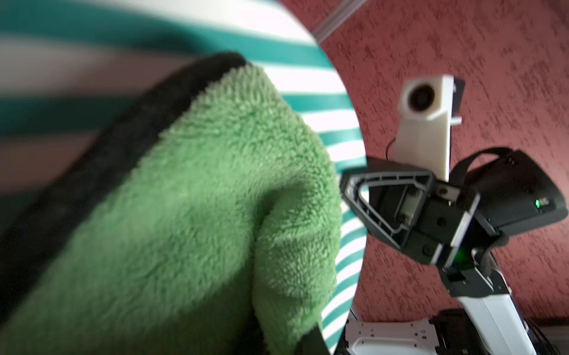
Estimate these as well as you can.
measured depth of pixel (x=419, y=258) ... 6.1 inches.
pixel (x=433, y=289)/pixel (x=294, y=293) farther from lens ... Pixel (x=433, y=289).
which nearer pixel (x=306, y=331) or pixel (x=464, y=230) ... Pixel (x=306, y=331).
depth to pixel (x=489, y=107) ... 20.4 inches.
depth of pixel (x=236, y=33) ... 2.4 inches.
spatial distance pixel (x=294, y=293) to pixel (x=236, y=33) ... 3.0 inches.
